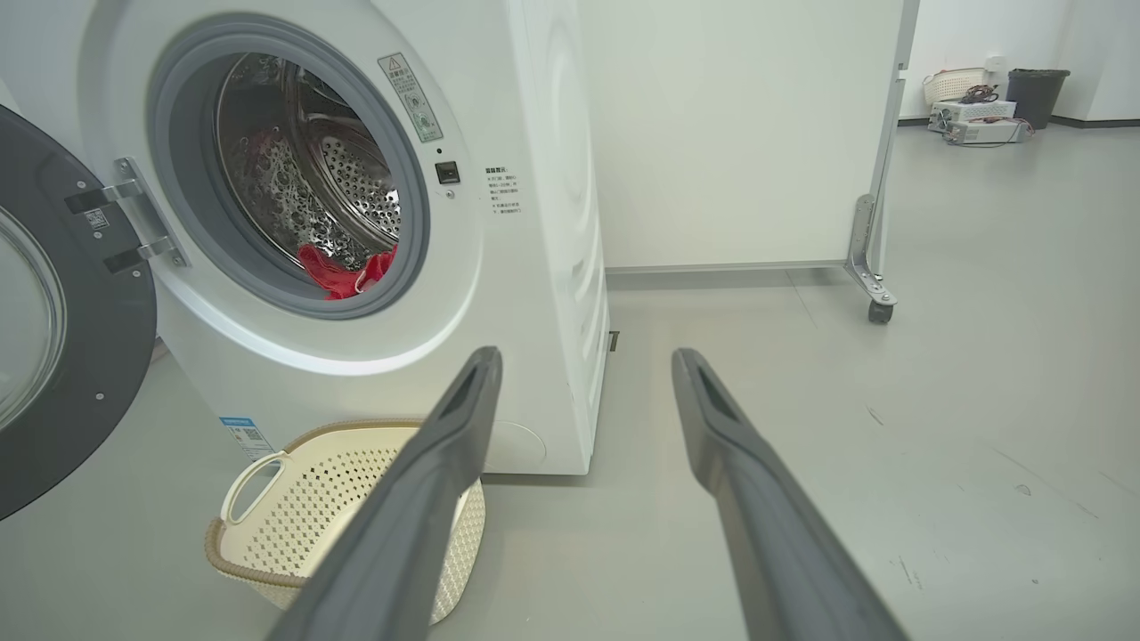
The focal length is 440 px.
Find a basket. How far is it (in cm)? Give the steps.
Pixel: (948, 85)
Opposite edges: (924, 91), (984, 76)
Size in pixels = √((984 − 924)² + (91 − 76)²) = 62 px
Physical size ≈ 31.0 cm
Depth = focal length × physical size ÷ size in pixels = 440 × 31.0 ÷ 62 = 220.0 cm
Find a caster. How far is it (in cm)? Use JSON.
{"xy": [880, 312], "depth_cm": 91.2}
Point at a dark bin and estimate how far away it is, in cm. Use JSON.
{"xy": [1035, 83], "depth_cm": 197.9}
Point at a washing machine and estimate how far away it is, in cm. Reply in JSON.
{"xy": [239, 134], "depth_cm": 56.6}
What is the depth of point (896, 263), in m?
1.149
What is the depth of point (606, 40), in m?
0.832
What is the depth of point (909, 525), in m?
0.550
